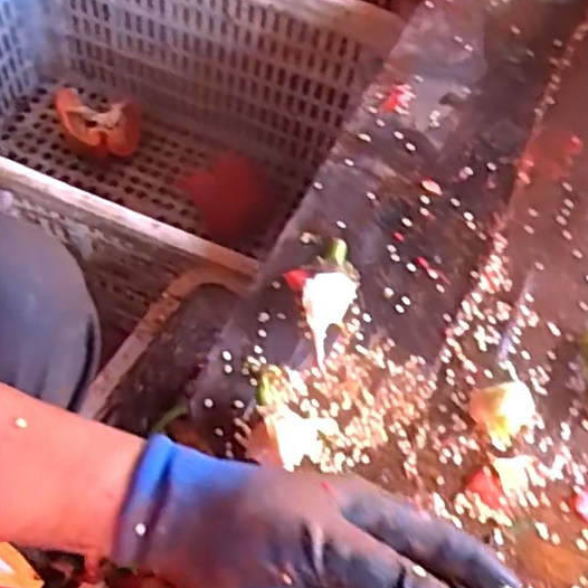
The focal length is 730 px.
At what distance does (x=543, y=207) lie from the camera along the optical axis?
1.890ft

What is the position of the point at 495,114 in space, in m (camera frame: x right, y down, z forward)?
(0.166, -0.149, 0.614)

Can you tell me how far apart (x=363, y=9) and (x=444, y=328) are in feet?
1.31

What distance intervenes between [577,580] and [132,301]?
19.70 inches

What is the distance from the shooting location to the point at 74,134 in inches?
36.42

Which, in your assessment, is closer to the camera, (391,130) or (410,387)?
(410,387)

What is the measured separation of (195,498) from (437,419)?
20.7 centimetres

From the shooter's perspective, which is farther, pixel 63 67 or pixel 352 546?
pixel 63 67

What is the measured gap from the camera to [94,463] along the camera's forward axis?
1.118 feet

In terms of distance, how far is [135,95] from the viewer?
993 millimetres

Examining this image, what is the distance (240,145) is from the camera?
99.9 cm

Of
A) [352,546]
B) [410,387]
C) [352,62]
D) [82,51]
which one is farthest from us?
[82,51]

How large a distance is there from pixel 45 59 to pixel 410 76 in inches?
23.63

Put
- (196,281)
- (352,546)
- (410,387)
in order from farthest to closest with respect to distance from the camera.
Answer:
(196,281)
(410,387)
(352,546)

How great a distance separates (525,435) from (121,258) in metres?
0.39

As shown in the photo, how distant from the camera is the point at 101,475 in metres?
0.34

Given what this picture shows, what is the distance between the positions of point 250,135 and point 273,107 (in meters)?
0.07

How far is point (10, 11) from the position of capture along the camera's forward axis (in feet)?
2.88

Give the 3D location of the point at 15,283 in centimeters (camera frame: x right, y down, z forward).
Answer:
(-15.3, -0.6, 38.8)

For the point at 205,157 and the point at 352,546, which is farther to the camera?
the point at 205,157

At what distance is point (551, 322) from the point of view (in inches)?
20.91

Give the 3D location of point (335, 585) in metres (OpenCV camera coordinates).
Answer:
(0.017, 0.123, 0.315)

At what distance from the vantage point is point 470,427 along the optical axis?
1.609 feet
